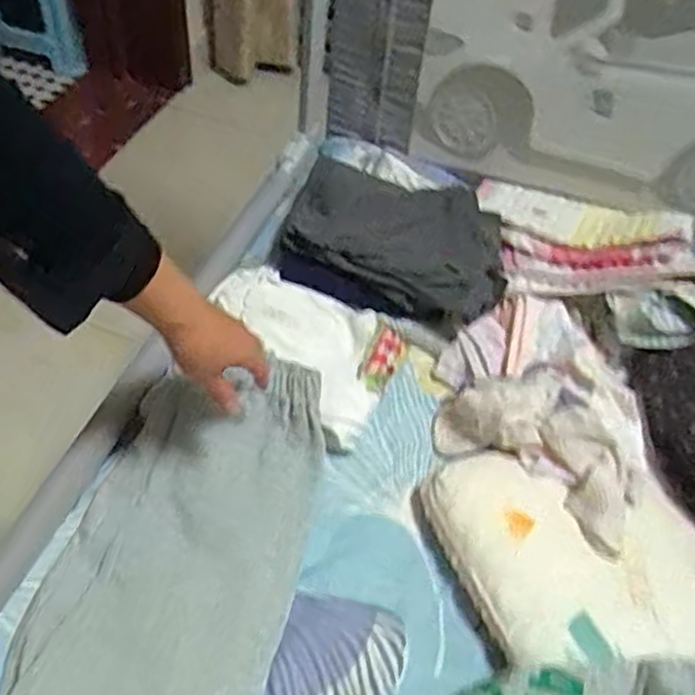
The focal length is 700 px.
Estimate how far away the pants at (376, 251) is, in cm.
80.0
